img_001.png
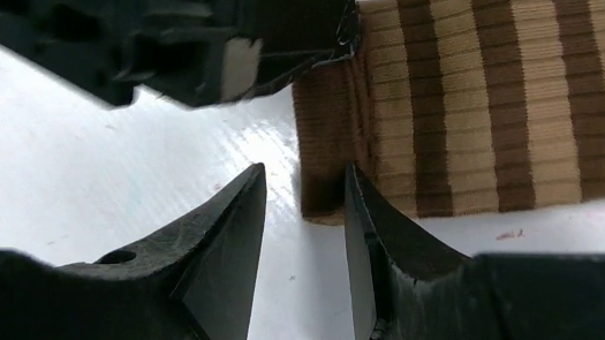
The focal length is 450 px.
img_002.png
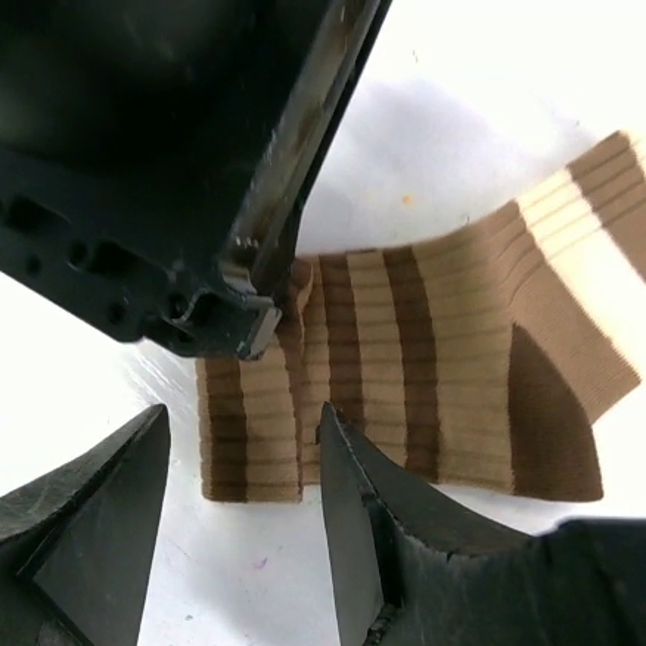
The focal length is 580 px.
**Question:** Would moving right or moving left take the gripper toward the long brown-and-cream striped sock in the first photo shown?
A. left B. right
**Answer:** B

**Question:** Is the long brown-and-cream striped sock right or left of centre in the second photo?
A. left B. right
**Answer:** B

